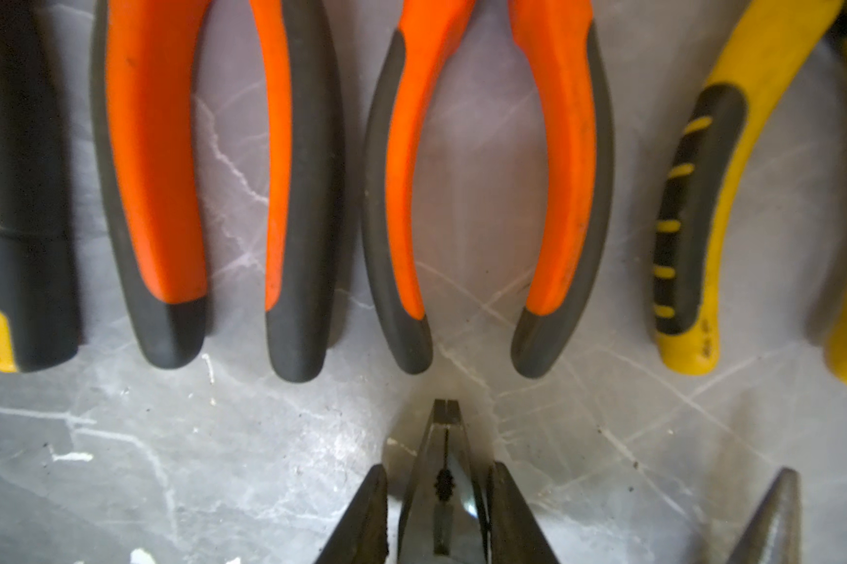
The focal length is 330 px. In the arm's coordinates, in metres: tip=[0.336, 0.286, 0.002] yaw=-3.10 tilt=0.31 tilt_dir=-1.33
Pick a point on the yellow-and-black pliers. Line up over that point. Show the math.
Yellow-and-black pliers: pixel (442, 507)
Where the gripper would land: (432, 482)
Error right in the image ≈ 0.003 m
Error up in the image ≈ 0.007 m (measured parallel to the ground, though from here the point appears below the landing spot)
Image right, in the arm's axes = (cos(yaw), sin(yaw)) = (cos(-3.10), sin(-3.10)) = (-0.999, -0.042)
Image up, in the arm's axes = (-sin(yaw), cos(yaw)) = (0.042, -0.999)
Move = error right × image right + error up × image up = 0.003 × (-0.999, -0.042) + 0.007 × (0.042, -0.999) = (-0.003, -0.007) m
New position = tip + move = (0.336, 0.286) + (-0.003, -0.007) = (0.333, 0.279) m
Length of the move = √((-0.003)² + (-0.007)²) = 0.008 m
Lined up before moving (within 0.02 m)? 0.008 < 0.02, so yes
